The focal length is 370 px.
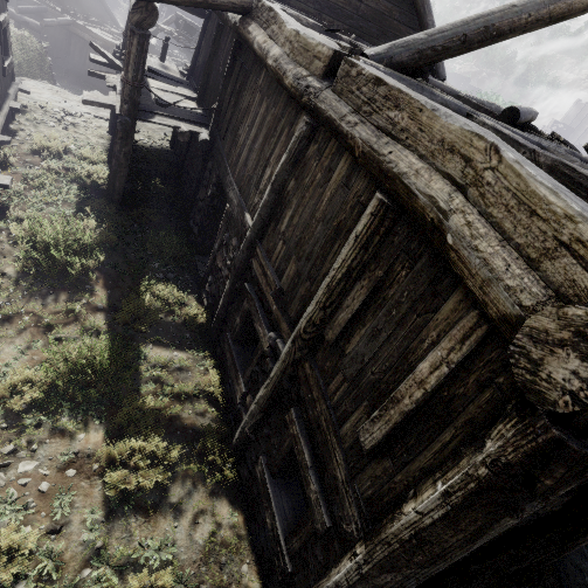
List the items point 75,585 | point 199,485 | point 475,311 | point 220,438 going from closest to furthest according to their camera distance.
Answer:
point 475,311 < point 75,585 < point 199,485 < point 220,438

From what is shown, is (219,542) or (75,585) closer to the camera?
(75,585)

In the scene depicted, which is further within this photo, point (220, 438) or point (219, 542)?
point (220, 438)

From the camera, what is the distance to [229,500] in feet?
18.5

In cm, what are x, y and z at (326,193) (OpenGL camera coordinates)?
(40, 127, -481)

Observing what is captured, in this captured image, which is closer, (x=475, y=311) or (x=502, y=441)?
(x=502, y=441)

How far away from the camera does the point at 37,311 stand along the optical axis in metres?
6.78

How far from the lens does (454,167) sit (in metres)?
3.21

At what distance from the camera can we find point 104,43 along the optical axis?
26.4 m

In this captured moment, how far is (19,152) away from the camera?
1033cm

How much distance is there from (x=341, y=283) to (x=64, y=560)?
4608 millimetres

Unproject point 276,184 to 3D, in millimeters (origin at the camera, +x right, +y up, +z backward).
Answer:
(-285, 1700, -5835)

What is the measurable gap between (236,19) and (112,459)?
370 inches

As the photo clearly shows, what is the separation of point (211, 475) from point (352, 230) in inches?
172

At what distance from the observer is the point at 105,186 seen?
10.6 meters

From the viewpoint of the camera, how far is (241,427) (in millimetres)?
5870

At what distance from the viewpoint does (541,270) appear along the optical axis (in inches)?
97.1

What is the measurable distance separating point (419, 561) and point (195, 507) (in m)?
3.56

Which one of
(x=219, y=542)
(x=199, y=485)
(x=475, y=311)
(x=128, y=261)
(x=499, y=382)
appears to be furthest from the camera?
(x=128, y=261)

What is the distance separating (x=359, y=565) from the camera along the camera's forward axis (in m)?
3.39

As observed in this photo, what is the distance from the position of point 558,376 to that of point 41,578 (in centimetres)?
560

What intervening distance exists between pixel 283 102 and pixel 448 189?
424 centimetres

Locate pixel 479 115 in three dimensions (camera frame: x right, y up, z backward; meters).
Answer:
(2.90, 2.80, -6.06)
